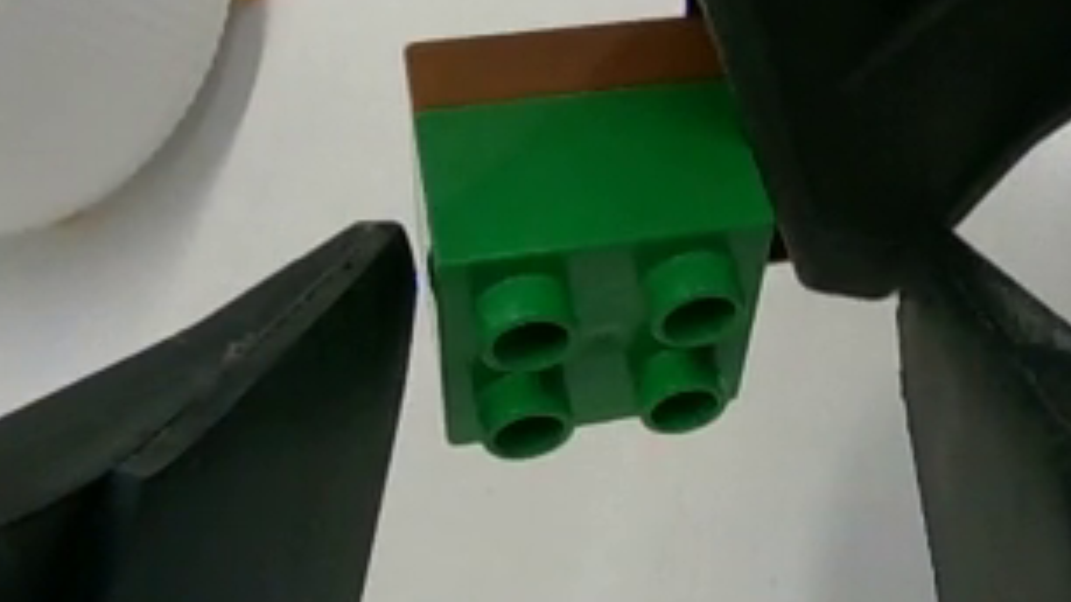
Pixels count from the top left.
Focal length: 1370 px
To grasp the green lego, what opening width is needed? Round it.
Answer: 0.03 metres wide.
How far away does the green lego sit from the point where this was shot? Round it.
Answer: Looks like 0.13 metres.
